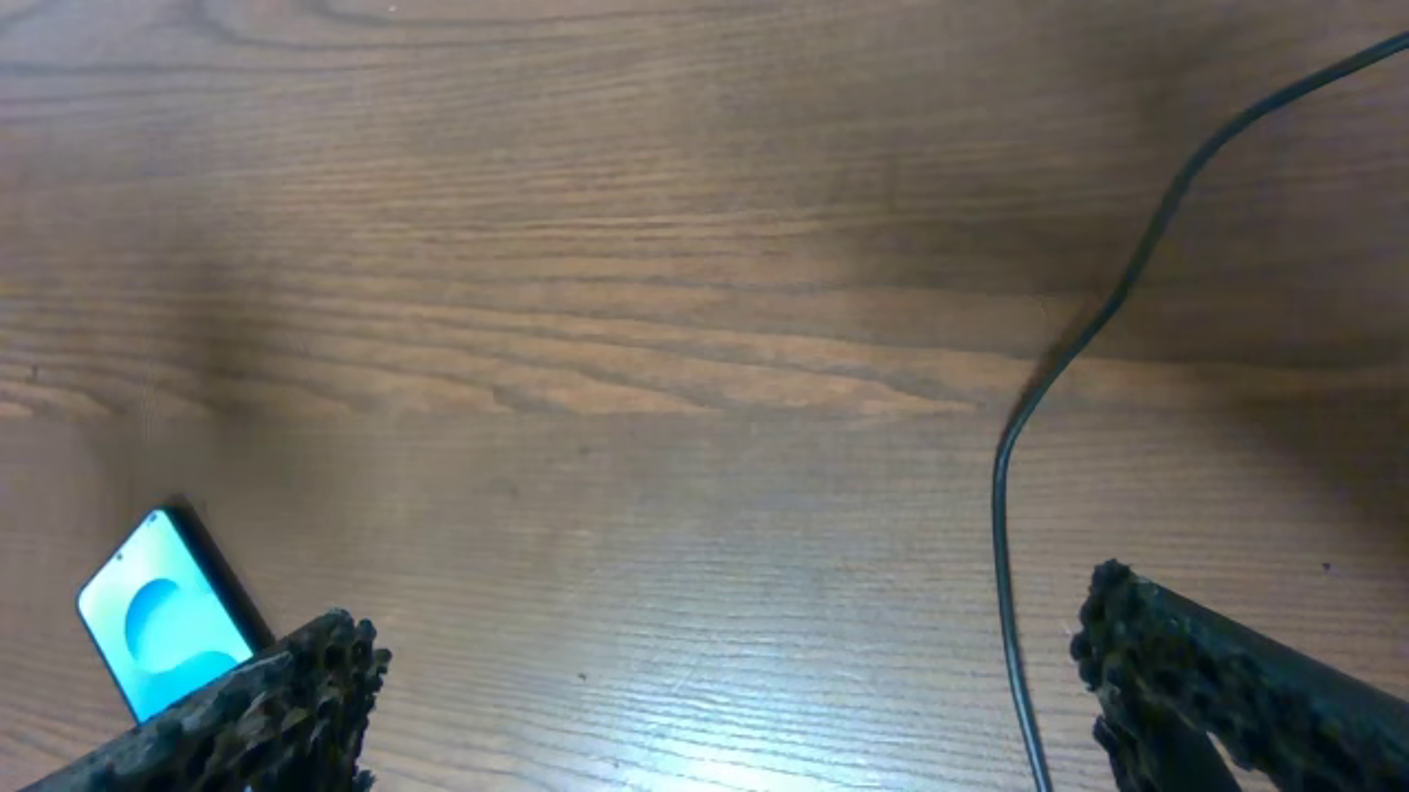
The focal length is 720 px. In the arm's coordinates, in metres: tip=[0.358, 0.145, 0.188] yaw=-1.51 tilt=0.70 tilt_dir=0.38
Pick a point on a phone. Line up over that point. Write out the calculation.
Phone: pixel (168, 614)
Going straight down, the gripper lands at: (826, 594)
Offset right in the picture ≈ -0.321 m
Offset up in the picture ≈ -0.017 m
Picture right, in the arm's axes = (cos(yaw), sin(yaw)) = (cos(-1.51), sin(-1.51)) = (0.061, -0.998)
Picture up, in the arm's axes = (-sin(yaw), cos(yaw)) = (0.998, 0.061)
Move = offset right · picture right + offset up · picture up = -0.321 · (0.061, -0.998) + (-0.017) · (0.998, 0.061) = (-0.037, 0.319) m
Goal = tip + move = (0.358, 0.145) + (-0.037, 0.319) = (0.321, 0.464) m
Length of the move = √((-0.037)² + 0.319²) = 0.321 m
Lined up to begin with (within 0.02 m)? 0.321 ≥ 0.02, so no
